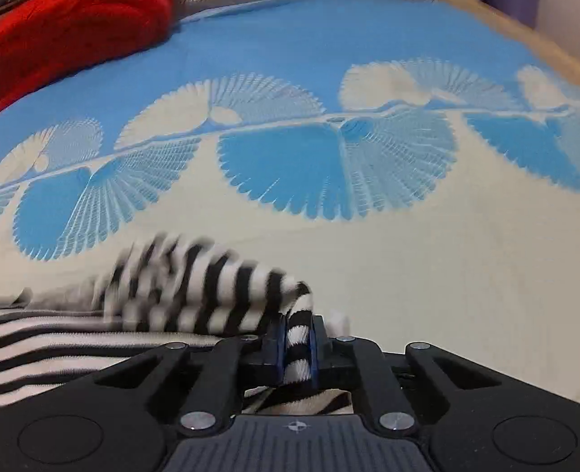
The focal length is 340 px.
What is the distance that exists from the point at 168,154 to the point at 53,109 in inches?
16.72

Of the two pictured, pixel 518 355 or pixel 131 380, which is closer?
pixel 131 380

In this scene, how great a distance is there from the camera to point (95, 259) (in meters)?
0.28

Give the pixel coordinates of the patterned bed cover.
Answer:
(459,266)

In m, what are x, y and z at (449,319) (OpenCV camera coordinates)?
(0.109, 0.056, 0.207)

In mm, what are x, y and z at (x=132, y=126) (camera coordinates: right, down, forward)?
(-223, -155, 422)

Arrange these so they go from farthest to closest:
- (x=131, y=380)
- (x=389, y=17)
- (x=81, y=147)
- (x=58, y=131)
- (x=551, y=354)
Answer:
(x=389, y=17) → (x=58, y=131) → (x=81, y=147) → (x=551, y=354) → (x=131, y=380)

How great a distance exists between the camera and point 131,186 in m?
0.34

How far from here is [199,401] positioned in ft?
0.20

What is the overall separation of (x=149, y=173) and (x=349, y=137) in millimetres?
220

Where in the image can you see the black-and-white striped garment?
(53, 361)

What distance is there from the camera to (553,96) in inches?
15.31

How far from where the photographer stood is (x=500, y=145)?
32.1cm

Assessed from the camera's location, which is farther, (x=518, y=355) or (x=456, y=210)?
(x=456, y=210)

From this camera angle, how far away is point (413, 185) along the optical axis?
290mm

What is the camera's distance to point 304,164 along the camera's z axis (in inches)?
12.68

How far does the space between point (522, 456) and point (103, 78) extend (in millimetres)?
794

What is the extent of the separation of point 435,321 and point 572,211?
0.21 metres

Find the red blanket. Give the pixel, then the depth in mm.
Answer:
(76, 26), 550 mm

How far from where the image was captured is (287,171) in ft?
1.04
